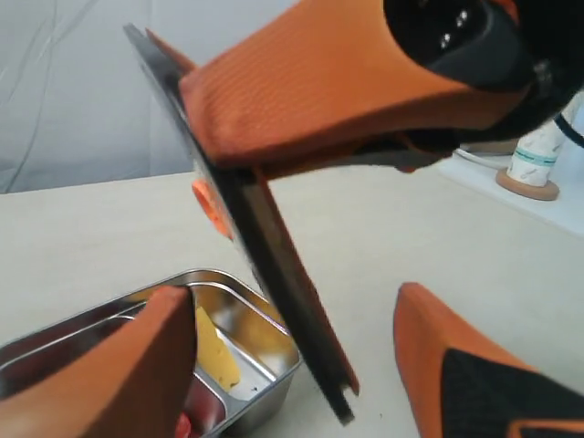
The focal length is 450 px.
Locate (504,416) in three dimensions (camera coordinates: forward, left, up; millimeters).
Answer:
(63, -30, -31)

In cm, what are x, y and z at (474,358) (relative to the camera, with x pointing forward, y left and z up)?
(8.1, -3.3, -2.8)

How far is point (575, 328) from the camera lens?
55.8 cm

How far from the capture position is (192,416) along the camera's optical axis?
348 millimetres

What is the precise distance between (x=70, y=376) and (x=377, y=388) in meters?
0.39

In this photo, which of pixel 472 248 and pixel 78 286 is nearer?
pixel 78 286

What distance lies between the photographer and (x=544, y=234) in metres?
0.81

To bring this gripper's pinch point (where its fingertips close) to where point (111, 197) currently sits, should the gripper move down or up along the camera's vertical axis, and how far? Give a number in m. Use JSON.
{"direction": "up", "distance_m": 0.033}

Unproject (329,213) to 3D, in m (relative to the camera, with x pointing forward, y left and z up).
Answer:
(0.740, -0.064, -0.026)

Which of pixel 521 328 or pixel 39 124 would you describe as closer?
pixel 521 328

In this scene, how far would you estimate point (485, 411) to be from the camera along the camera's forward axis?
0.07 meters

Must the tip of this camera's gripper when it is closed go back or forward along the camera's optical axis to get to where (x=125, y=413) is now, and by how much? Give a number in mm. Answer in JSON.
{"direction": "back", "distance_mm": 47}

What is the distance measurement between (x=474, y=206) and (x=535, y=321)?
1.155 ft

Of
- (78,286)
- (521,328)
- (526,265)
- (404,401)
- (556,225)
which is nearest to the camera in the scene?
(404,401)

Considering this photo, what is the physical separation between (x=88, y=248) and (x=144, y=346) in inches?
20.16

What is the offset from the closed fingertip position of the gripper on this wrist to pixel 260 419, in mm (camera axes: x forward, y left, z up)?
(235, 26, -141)

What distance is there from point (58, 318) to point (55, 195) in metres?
0.27

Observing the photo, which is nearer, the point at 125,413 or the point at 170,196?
the point at 125,413

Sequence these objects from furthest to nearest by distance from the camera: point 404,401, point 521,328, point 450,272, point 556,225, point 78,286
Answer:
point 556,225 → point 450,272 → point 521,328 → point 78,286 → point 404,401

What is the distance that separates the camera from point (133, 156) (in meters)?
0.80

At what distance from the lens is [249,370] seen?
416 millimetres

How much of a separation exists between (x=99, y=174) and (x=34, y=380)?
1.614 ft

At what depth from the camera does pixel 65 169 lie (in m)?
0.73

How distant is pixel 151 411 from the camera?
0.286 feet

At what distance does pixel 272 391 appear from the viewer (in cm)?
32.9

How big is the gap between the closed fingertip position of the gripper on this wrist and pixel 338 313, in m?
0.41

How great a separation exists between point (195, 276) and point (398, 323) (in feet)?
1.11
